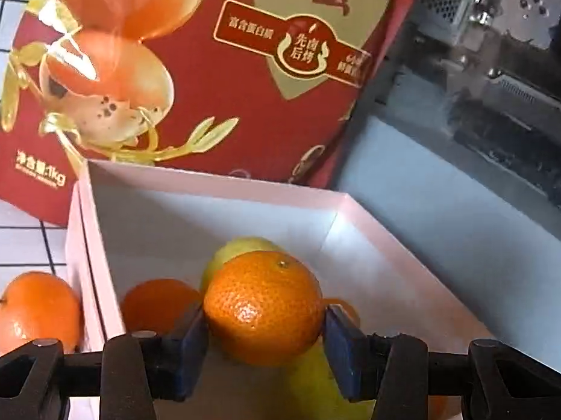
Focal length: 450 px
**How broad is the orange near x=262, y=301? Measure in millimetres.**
36 millimetres

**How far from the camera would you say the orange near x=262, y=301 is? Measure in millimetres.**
129 millimetres

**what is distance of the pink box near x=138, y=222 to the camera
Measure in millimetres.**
269 millimetres

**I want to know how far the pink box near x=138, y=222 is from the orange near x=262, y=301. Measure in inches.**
6.3 inches

